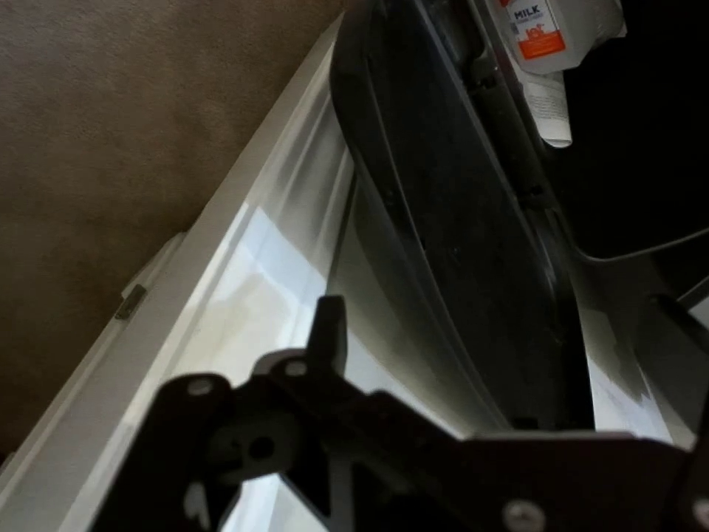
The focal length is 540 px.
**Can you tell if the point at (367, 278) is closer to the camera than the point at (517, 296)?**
Yes

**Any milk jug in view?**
Yes

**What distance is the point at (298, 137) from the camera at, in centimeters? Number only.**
42.3

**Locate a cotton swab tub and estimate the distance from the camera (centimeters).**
Cotton swab tub not visible

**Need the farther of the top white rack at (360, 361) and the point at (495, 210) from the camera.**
Not in this picture

